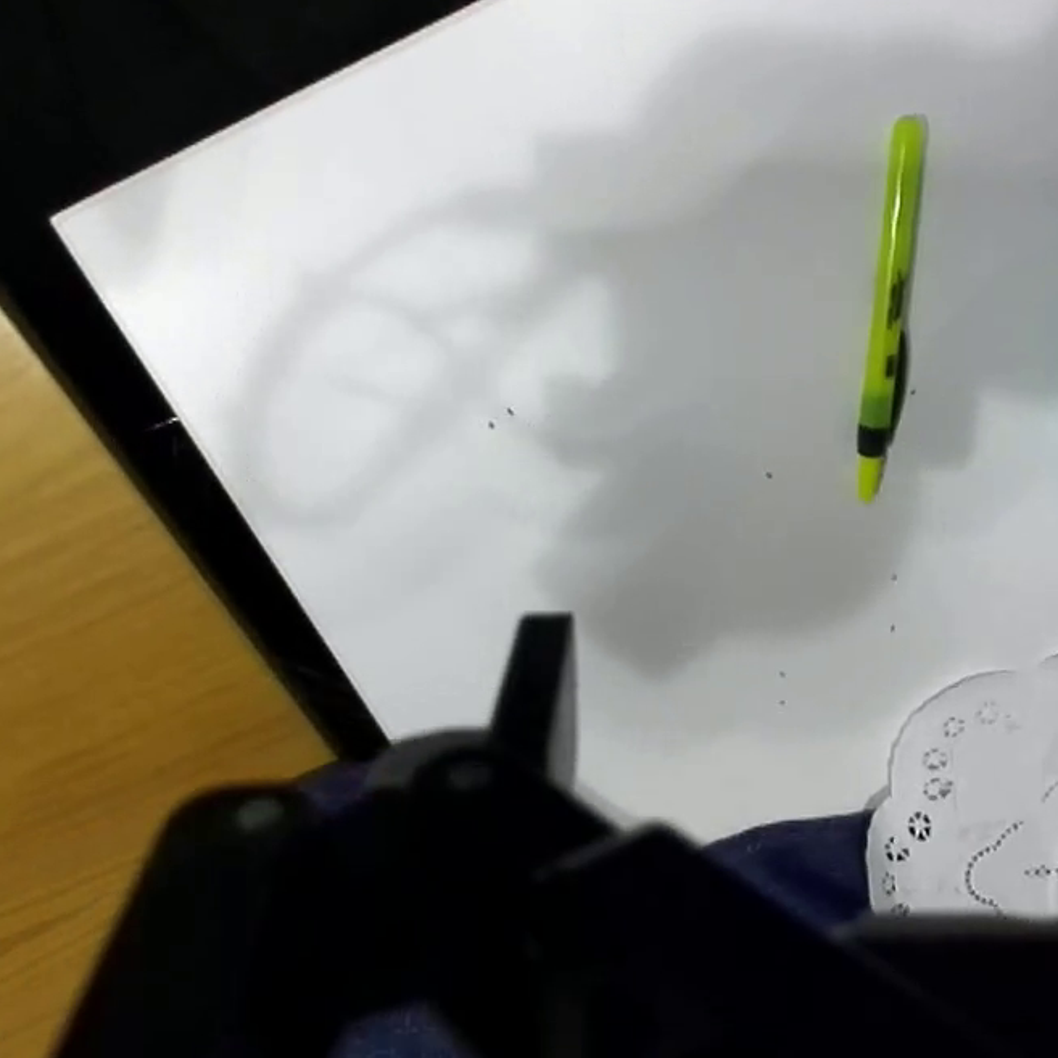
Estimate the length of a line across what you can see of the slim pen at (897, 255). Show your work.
Actual size: about 15.7 cm
Endpoints: (871, 500), (913, 116)
Size in the image = sqrt((913 - 871)^2 + (500 - 116)^2) = 386 px
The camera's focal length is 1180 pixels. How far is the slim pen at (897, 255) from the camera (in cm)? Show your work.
Depth = focal length * actual size / size in the image = 1180 * 15.7 / 386 = 48.0 cm
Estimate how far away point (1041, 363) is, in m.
0.497
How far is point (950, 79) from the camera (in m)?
0.454
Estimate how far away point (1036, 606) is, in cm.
53.8
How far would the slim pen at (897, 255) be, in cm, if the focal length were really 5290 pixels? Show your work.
Depth = focal length * actual size / size in the image = 5290 * 15.7 / 386 = 215.2 cm
